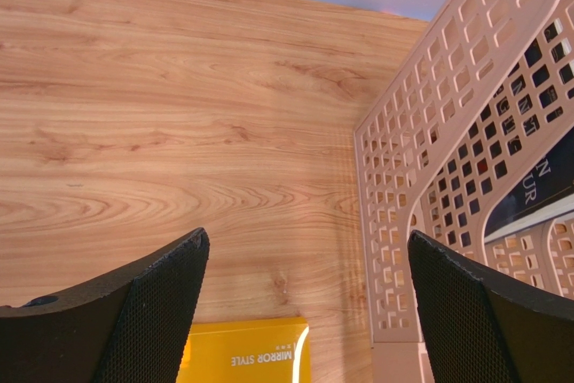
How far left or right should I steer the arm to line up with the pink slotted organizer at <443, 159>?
96 millimetres right
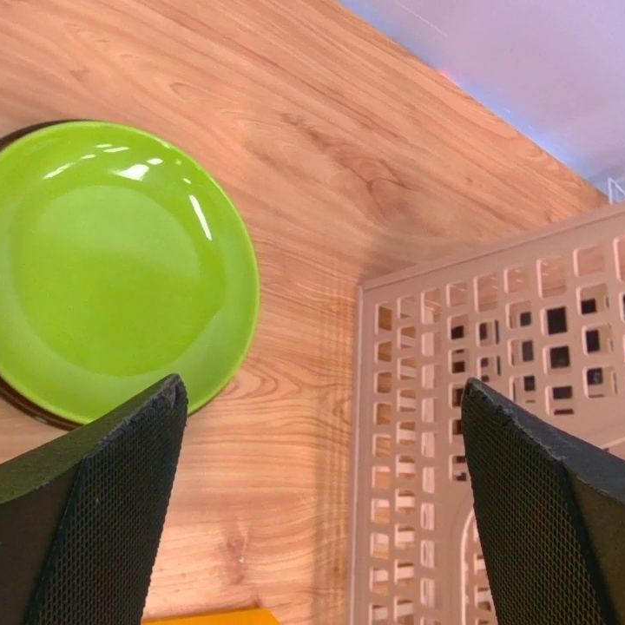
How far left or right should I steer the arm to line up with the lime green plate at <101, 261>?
113 millimetres left
